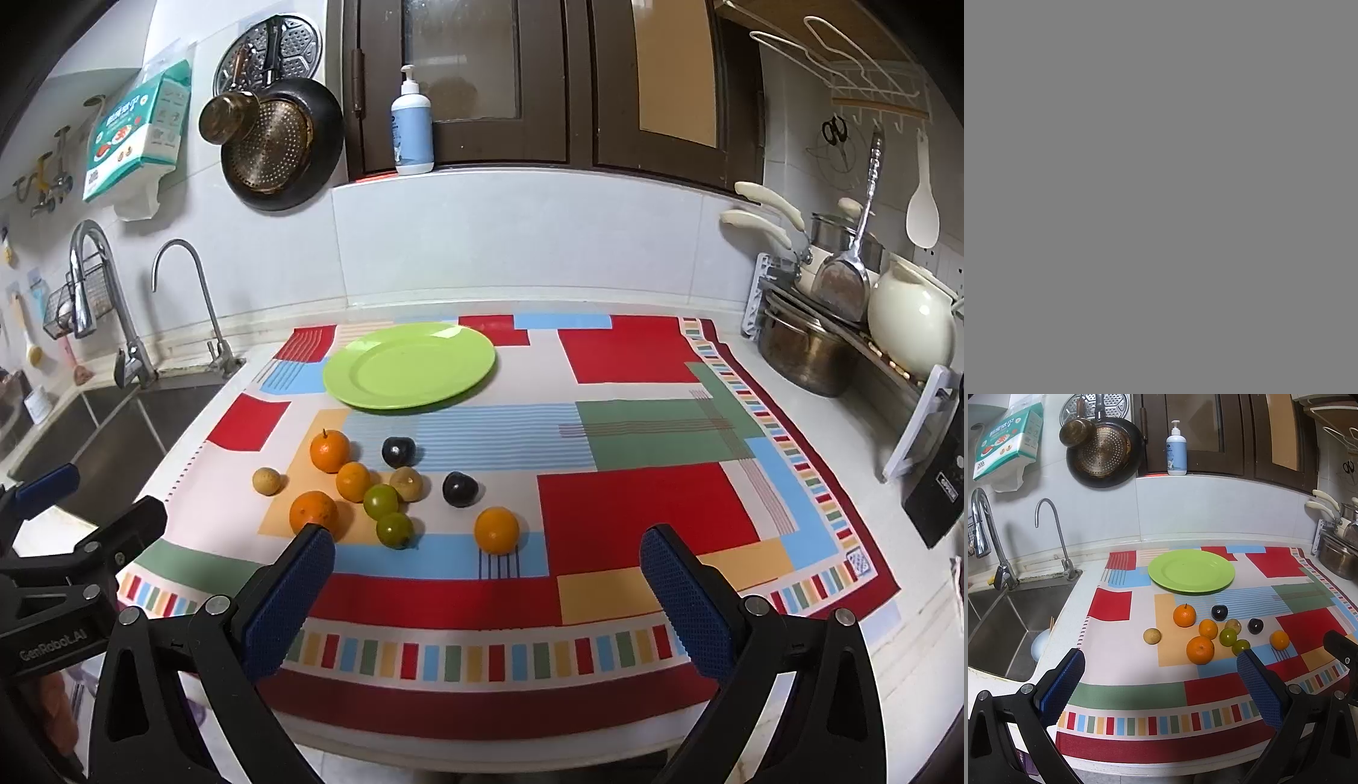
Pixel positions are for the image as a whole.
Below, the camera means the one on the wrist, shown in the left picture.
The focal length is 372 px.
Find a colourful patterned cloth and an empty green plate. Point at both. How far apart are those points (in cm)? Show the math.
Colourful patterned cloth: at (638, 511), depth ≈ 27.8 cm
Empty green plate: at (409, 365), depth ≈ 47.3 cm
Offset across the image ≈ 26.8 cm
Depth offset = 47.3 − 27.8 = 19.5 cm
Straight-line distance = √(offset across the image² + depth offset²) = √(26.8² + 19.5²) = 33.1 cm
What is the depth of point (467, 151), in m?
0.484
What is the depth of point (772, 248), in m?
0.480
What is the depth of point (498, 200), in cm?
47.7
